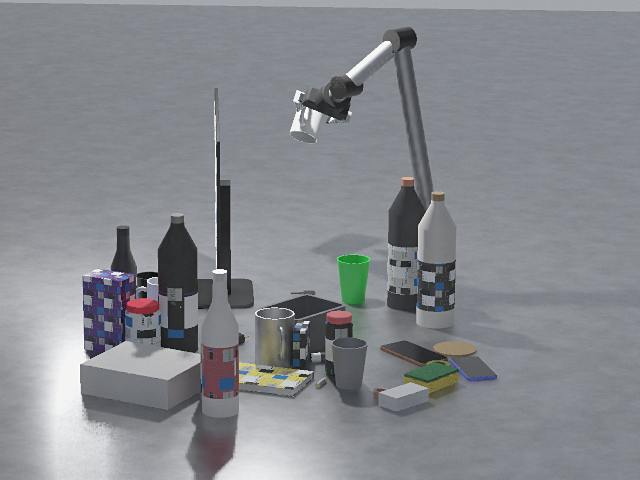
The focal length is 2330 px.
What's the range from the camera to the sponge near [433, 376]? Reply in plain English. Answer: It's about 4.95 m away.
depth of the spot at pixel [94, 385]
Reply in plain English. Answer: The camera is 4.90 m from the spot at pixel [94, 385].
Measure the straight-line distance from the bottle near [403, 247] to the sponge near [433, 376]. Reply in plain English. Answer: ~0.59 m
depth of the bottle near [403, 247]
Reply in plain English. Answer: It's roughly 5.47 m from the lens.
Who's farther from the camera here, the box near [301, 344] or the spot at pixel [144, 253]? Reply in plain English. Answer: Looks like the spot at pixel [144, 253].
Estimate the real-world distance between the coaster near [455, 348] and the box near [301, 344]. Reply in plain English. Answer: ~0.37 m
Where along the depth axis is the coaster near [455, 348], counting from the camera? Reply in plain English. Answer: Maybe 5.23 m.
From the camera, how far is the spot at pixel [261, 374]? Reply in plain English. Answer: Close to 5.01 m.
